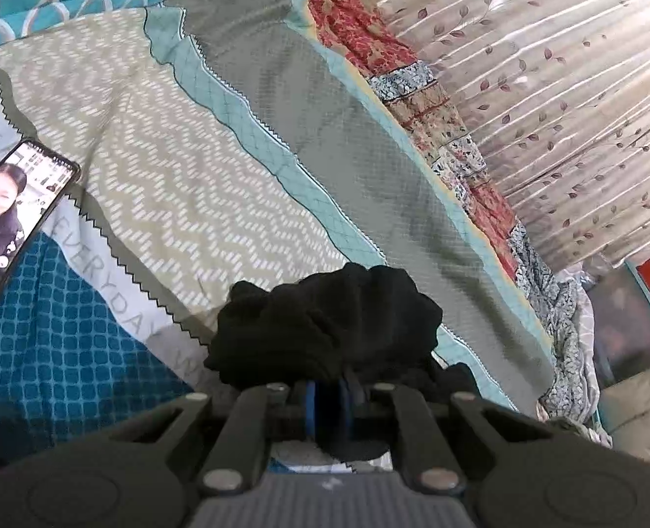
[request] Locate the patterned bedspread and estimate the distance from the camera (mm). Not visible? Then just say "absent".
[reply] (x=204, y=182), 394mm
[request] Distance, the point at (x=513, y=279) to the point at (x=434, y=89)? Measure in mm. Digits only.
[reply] 610
